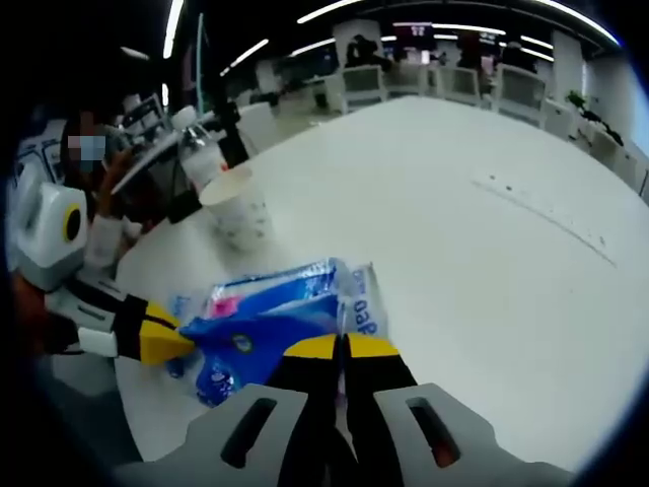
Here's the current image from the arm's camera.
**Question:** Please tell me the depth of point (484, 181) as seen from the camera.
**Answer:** That's 25 centimeters.

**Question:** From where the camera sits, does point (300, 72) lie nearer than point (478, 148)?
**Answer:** No

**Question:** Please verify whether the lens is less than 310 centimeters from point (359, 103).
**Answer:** Yes

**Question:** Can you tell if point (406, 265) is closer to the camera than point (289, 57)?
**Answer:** Yes

